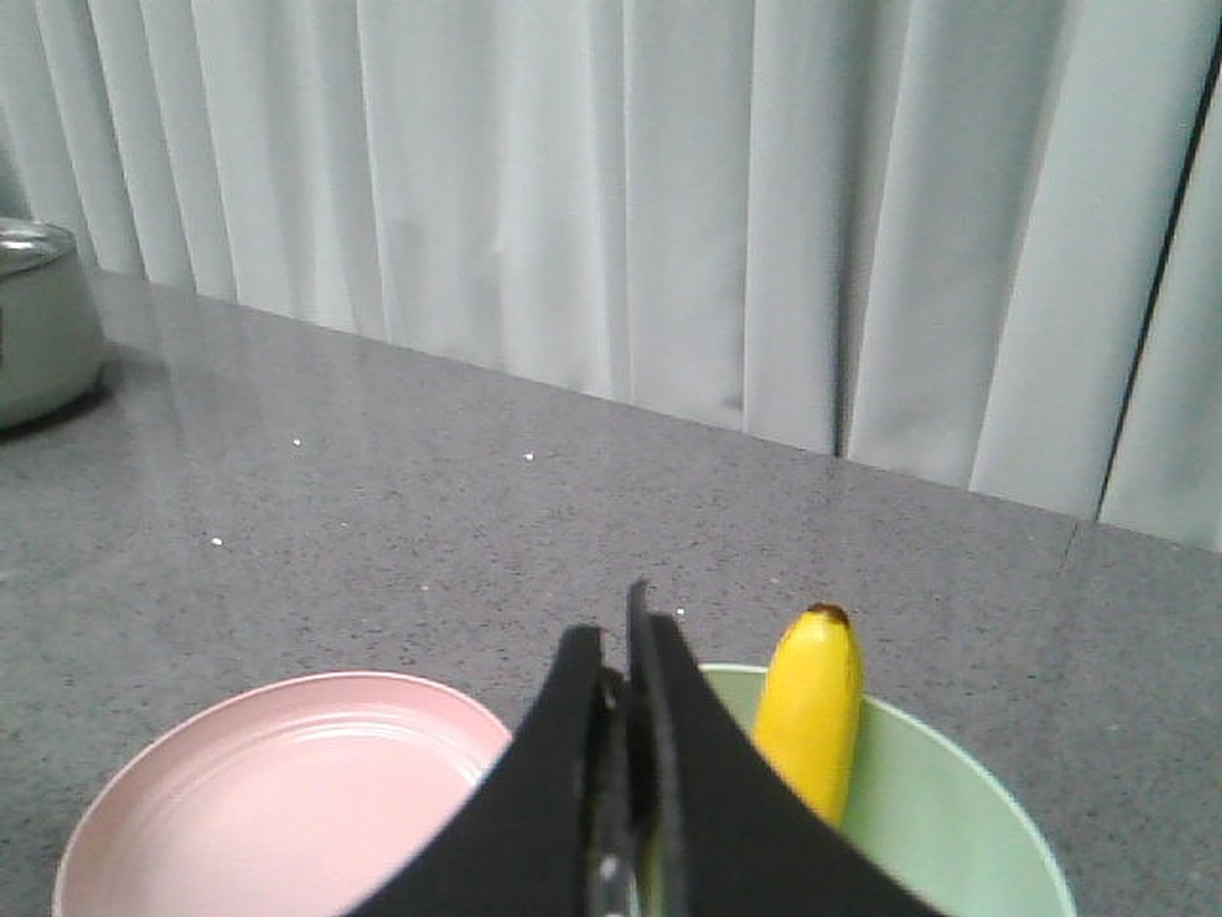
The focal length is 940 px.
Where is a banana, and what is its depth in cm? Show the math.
Location: (804, 734)
Opposite edges: (761, 703), (857, 718)
Apparent size = sqrt((857 - 761)**2 + (718 - 703)**2) = 97 px
Actual size ~ 3.5 cm
Distance = focal length * actual size / apparent size = 940 * 3.5 / 97 = 33.9 cm
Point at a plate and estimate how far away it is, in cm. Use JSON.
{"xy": [291, 797], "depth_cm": 45.5}
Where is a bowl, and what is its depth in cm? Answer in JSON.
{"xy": [930, 816], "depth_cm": 35.7}
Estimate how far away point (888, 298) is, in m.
0.71
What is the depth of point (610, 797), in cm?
9.0
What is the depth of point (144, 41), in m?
1.08
